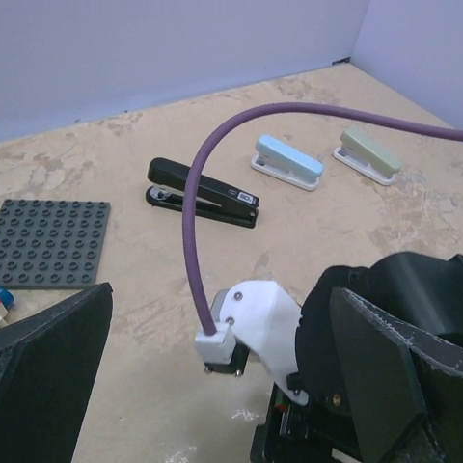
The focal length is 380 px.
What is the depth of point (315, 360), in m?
0.158
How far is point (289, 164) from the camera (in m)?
0.541
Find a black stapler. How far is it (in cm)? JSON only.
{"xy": [221, 202], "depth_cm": 47.7}
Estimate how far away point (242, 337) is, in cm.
21.7
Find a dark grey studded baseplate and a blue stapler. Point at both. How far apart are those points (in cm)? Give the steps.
Dark grey studded baseplate: pixel (43, 245), depth ≈ 42.6 cm
Blue stapler: pixel (277, 159), depth ≈ 54.6 cm
Difference across the image ≈ 30.3 cm
Depth difference = 54.6 − 42.6 = 12.0 cm
Distance = √(difference across the image² + depth difference²) = √(30.3² + 12.0²) = 32.6 cm
